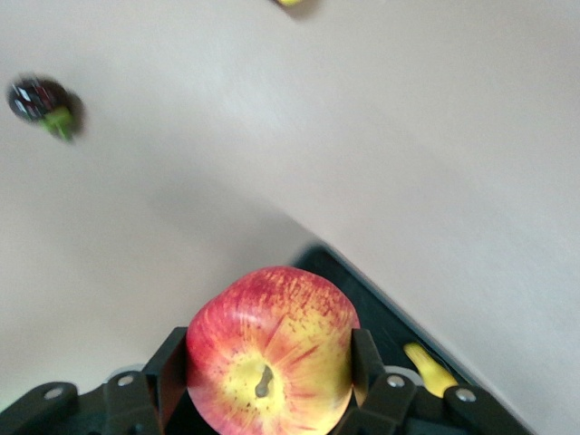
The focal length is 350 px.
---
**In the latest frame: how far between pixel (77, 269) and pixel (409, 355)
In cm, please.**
41.7 centimetres

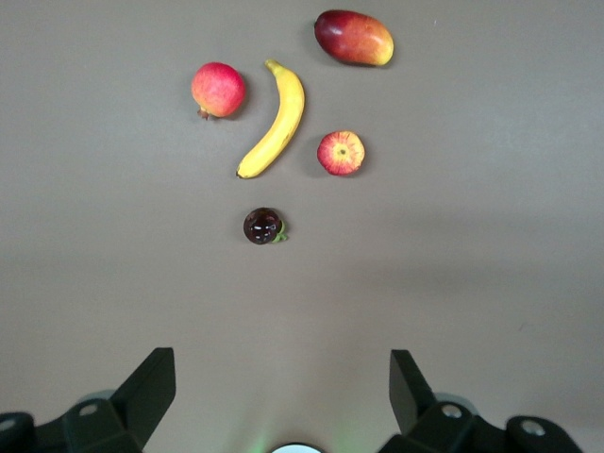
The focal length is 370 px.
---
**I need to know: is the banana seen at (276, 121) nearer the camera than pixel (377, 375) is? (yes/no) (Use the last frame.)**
Yes

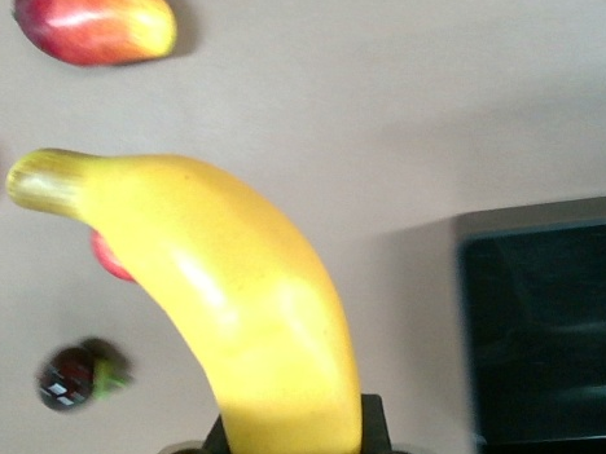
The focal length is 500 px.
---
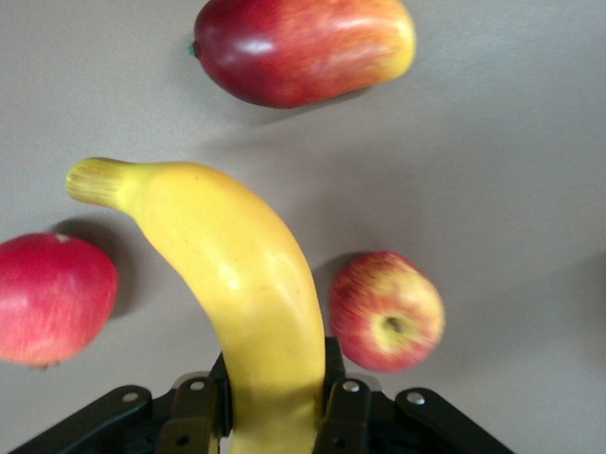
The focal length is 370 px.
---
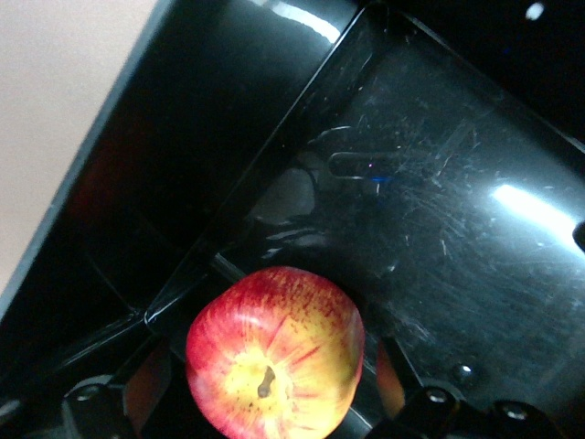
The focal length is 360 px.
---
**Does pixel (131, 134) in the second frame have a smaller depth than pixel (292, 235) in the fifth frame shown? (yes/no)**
No

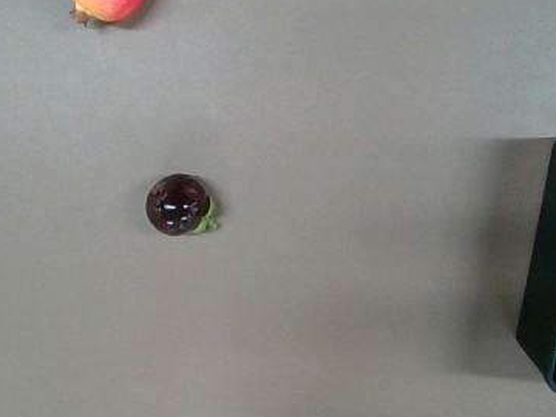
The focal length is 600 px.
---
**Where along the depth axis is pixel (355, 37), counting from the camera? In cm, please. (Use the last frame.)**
60.0 centimetres

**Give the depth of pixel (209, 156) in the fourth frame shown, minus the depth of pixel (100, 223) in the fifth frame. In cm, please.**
13.2 centimetres

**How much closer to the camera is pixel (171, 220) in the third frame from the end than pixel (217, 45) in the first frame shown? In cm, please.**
29.8 centimetres

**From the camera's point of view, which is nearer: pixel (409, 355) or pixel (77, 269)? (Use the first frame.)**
Pixel (409, 355)

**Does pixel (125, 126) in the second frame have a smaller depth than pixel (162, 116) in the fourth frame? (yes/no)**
No

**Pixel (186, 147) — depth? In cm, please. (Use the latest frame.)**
61.4 centimetres

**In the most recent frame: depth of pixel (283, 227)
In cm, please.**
62.5 centimetres

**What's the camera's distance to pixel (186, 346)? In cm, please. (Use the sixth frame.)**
64.3 centimetres

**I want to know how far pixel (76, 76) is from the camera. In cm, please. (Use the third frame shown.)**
44.2 centimetres

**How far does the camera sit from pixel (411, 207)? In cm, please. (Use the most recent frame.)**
62.3 centimetres

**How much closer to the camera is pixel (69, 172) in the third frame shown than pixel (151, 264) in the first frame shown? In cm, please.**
30.2 centimetres

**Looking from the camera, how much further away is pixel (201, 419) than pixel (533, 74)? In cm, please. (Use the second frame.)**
14.6 centimetres

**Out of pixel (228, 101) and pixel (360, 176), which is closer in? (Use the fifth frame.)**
Pixel (228, 101)

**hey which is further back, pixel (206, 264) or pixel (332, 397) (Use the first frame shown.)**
Pixel (206, 264)

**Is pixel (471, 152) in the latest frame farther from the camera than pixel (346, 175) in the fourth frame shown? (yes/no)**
Yes

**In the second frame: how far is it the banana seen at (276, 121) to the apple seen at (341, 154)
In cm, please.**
11.7 centimetres

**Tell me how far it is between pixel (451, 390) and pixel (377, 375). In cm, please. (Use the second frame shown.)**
13.7 centimetres

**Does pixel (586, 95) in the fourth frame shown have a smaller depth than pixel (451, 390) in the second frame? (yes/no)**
Yes

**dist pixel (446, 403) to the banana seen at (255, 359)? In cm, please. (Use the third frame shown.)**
39.1 centimetres

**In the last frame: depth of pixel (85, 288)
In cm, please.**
63.4 centimetres

